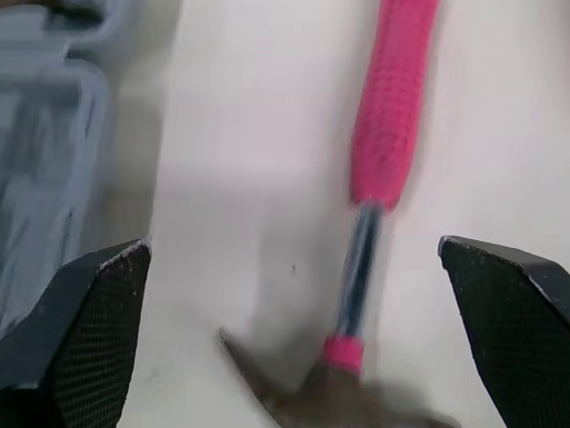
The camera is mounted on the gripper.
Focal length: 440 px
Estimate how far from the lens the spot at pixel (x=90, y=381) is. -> About 6.4 cm.
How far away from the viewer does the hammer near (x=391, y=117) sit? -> About 15.5 cm.
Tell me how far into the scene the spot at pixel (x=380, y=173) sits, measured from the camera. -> About 15.0 cm.
